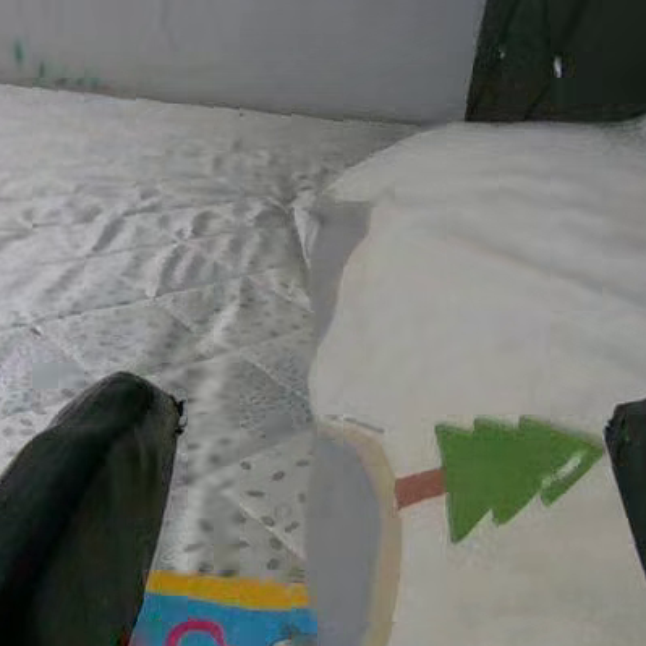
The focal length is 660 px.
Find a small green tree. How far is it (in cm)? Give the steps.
Position in the image: (514, 470)
Endpoints: (445, 483), (597, 461)
Span in the image = √((597 − 445)² + (483 − 461)²) = 154 px
Physical span ≈ 4.2 cm
Distance from the camera = focal length × physical span ÷ span in the image = 660 × 4.2 ÷ 154 = 18.0 cm
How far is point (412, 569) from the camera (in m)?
0.180
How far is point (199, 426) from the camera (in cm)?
39.4
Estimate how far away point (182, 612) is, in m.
0.276
